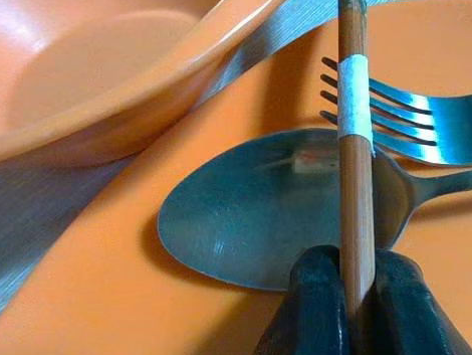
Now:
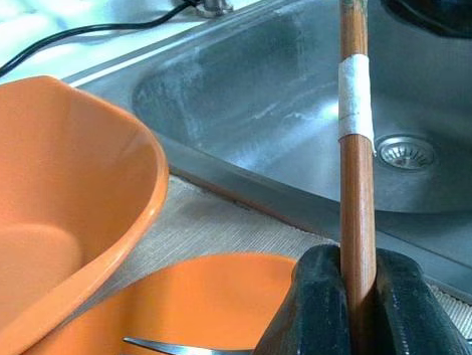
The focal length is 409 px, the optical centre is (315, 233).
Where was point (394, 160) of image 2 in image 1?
out of view
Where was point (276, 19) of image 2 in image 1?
out of view
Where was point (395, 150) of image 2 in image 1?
out of view
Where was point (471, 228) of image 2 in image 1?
out of view
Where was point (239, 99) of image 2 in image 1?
out of view
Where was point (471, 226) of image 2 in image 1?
out of view
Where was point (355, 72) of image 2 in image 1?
moved
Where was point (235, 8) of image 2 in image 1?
out of view
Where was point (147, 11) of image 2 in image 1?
out of view
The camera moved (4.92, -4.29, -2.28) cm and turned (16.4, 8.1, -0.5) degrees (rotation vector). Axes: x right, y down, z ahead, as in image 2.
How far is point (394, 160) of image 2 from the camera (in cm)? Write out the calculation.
In image 1: out of view, so can't triangulate
Depth ≈ 58.5 cm
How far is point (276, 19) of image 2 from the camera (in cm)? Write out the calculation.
In image 1: out of view, so can't triangulate
Depth ≈ 50.5 cm
